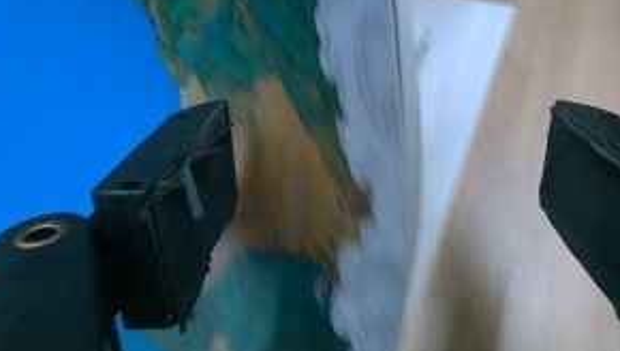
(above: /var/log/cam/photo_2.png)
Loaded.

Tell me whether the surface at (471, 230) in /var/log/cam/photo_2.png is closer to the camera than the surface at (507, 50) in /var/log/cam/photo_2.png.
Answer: Yes
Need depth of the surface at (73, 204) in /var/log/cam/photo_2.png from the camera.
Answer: 4.4 inches, roughly.
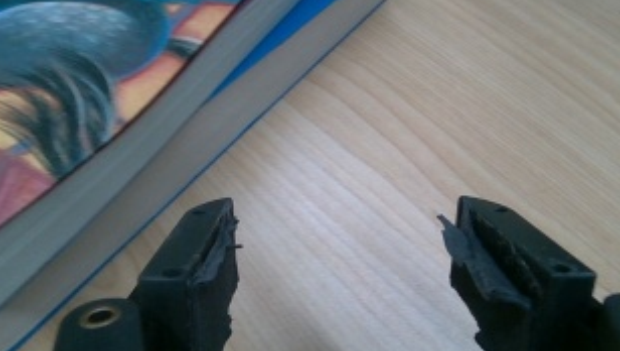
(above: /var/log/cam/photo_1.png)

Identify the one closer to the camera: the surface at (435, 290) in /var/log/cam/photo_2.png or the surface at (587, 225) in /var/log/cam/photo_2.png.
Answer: the surface at (587, 225) in /var/log/cam/photo_2.png
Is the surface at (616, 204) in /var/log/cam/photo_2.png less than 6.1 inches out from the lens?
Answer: Yes
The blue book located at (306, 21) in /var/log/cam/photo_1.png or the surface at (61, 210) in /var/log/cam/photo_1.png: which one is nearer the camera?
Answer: Going with the surface at (61, 210) in /var/log/cam/photo_1.png.
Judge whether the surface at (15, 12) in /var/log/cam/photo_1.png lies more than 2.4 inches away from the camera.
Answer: Yes
